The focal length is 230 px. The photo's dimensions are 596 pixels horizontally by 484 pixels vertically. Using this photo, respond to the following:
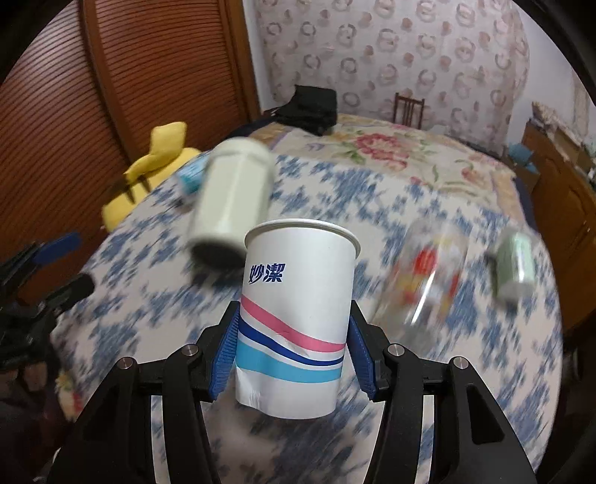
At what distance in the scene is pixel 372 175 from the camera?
1.031 feet

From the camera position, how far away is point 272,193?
0.309 m

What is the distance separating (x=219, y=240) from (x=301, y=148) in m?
0.853

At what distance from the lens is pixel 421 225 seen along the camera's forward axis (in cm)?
17.7

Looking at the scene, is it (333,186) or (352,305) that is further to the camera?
(333,186)

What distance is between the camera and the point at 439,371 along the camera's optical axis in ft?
0.207

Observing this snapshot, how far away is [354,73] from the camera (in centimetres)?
142.8

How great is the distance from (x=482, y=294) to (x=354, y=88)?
1.958 meters

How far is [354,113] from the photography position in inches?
67.62

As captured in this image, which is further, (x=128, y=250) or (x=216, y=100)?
(x=216, y=100)

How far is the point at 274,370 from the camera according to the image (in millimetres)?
83

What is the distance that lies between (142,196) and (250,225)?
544mm

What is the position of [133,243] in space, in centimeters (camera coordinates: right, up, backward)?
(-23.1, 0.4, -27.9)

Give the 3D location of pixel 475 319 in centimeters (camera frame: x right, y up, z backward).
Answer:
(18.1, -7.2, -16.4)

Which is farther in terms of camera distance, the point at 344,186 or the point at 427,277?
the point at 344,186

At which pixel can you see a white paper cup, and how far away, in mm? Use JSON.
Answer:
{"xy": [296, 319], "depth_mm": 87}

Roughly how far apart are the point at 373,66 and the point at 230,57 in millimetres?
1155

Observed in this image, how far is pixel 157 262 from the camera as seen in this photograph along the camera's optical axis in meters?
0.251

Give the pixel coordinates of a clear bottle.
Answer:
(428, 275)
